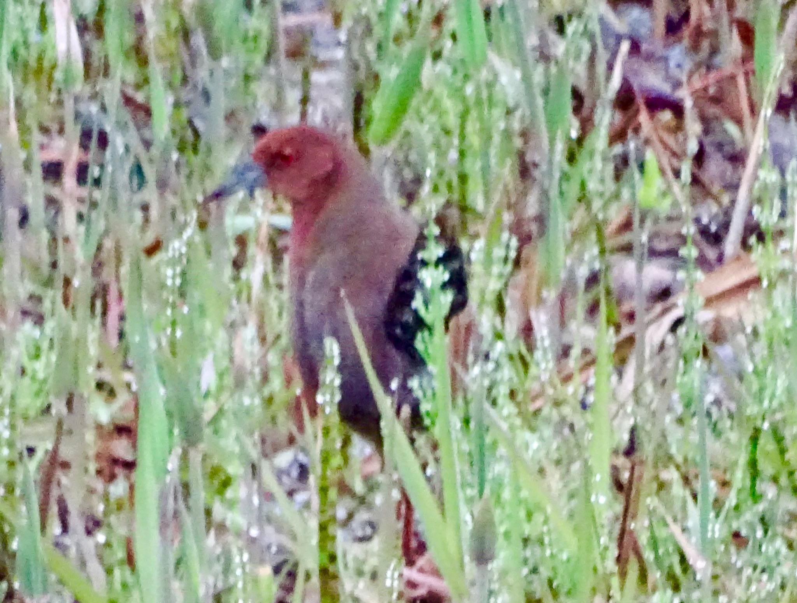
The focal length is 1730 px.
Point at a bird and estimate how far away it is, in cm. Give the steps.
Location: (349, 268)
Endpoints: (296, 127), (413, 426)
Size in the image = sqrt((413 - 296)^2 + (426 - 127)^2) = 321 px
True size: about 12.2 cm
Distance from the camera = focal length * true size / size in the image = 1730 * 12.2 / 321 = 65.8 cm
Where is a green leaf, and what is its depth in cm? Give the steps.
Location: (534, 485)
Endpoints: (486, 408), (574, 550)
Size in the image = sqrt((574 - 486)^2 + (550 - 408)^2) = 167 px
True size: about 5.2 cm
Distance from the camera = focal length * true size / size in the image = 1730 * 5.2 / 167 = 53.9 cm
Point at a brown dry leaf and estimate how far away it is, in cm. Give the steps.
Location: (666, 314)
Endpoints: (531, 399), (757, 271)
Size in the image = sqrt((757 - 531)^2 + (399 - 271)^2) = 260 px
True size: about 11.0 cm
Distance from the camera = focal length * true size / size in the image = 1730 * 11.0 / 260 = 73.2 cm
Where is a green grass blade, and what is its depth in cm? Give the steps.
Location: (601, 410)
Endpoints: (599, 520), (603, 276)
Size in the image = sqrt((603 - 599)^2 + (520 - 276)^2) = 244 px
True size: about 7.7 cm
Distance from the camera = focal length * true size / size in the image = 1730 * 7.7 / 244 = 54.6 cm
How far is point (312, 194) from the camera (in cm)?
70.1
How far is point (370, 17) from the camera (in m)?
0.725
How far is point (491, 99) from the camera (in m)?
0.698
